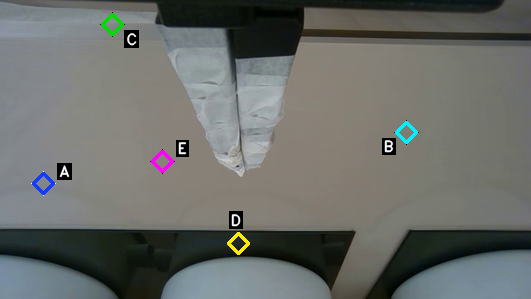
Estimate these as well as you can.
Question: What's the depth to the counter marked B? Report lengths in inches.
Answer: The camera is 11.1 inches from the counter marked B.

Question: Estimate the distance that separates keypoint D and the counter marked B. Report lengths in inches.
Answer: Roughly 10.7 inches in a straight line.

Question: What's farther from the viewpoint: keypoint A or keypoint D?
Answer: Keypoint D is the more distant one.

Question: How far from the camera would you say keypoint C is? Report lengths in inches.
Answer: I'd say 8.2 inches.

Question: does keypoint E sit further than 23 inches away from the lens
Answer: No

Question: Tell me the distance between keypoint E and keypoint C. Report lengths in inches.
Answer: Best guess: 5.6 inches.

